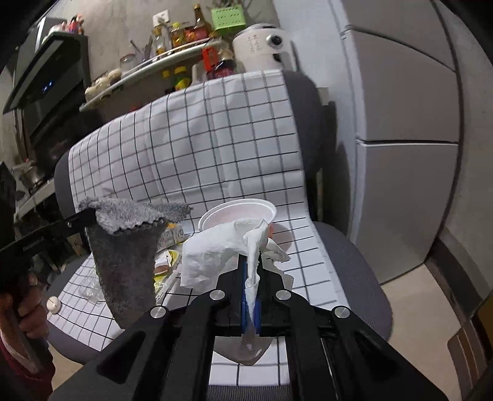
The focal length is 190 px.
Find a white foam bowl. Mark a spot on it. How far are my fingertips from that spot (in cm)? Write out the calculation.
Where the fingertips would meet: pixel (249, 262), depth ≈ 12.9 cm
White foam bowl: pixel (231, 210), depth ≈ 40.8 cm
Ahead = object depth - fingertip depth = 40.8 - 12.9 = 27.9 cm
Right of the fingertips ≈ -3.7 cm
Down from the fingertips ≈ -3.5 cm
Straight-line distance = √(ahead² + right² + down²) = √(27.9² + (-3.7)² + (-3.5)²) = 28.4 cm
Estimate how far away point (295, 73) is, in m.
0.343
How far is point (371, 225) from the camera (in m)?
0.453
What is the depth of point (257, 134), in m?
0.379
